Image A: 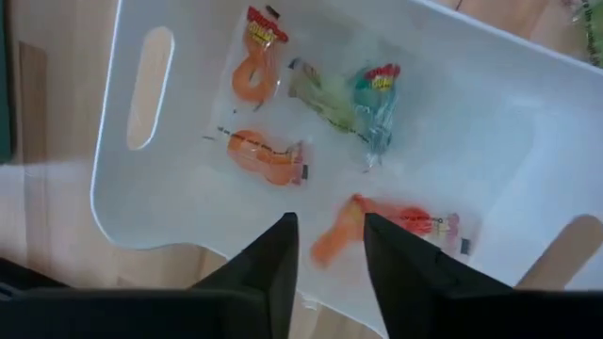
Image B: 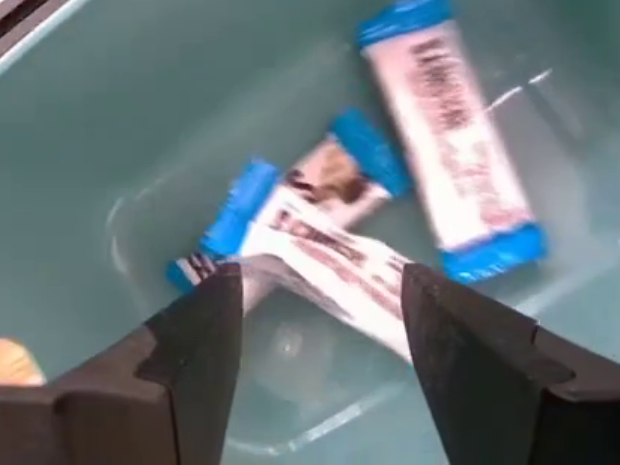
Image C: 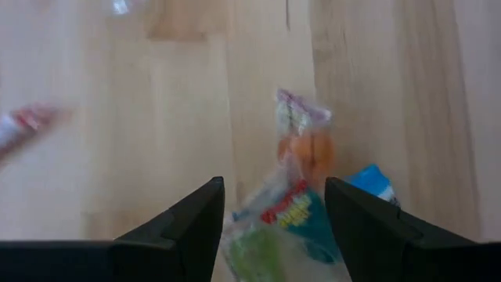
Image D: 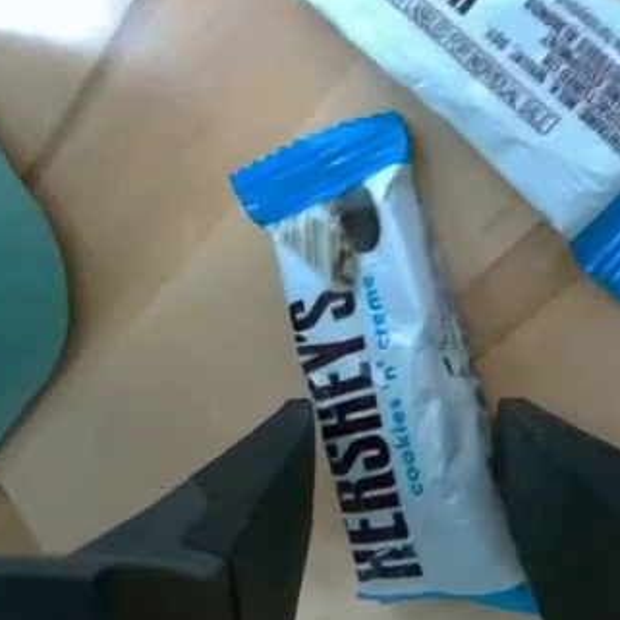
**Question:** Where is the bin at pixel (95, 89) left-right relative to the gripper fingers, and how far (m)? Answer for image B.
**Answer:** left 0.062

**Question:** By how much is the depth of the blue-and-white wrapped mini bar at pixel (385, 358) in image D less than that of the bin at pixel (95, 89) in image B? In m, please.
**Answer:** 0.030

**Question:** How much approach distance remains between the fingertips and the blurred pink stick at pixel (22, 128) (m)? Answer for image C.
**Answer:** 0.038

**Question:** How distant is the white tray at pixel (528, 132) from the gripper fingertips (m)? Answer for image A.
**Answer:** 0.128

